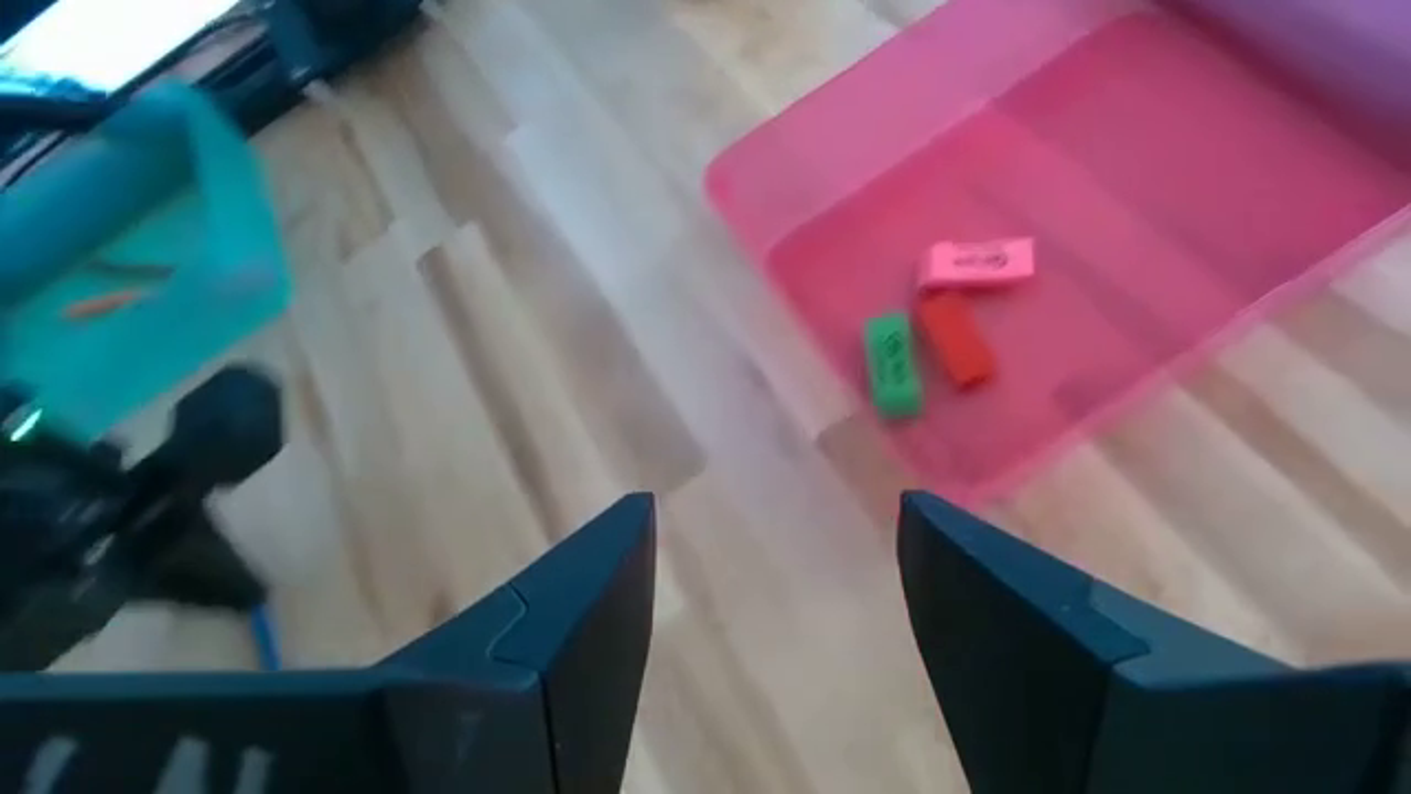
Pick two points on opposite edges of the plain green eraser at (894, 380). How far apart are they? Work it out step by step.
True span ≈ 4.7 cm
Opposite edges: (885, 317), (899, 415)
Apparent span = √((899 - 885)² + (415 - 317)²) = 99 px
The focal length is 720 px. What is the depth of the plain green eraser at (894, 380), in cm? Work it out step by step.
Distance from the camera = focal length × true span / apparent span = 720 × 4.7 / 99 = 34.2 cm
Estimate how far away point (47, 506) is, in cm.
27.9
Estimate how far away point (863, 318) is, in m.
0.35
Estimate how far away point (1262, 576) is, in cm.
26.1
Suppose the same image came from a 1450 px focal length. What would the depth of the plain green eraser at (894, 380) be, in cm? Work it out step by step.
Distance from the camera = focal length × true span / apparent span = 1450 × 4.7 / 99 = 68.8 cm
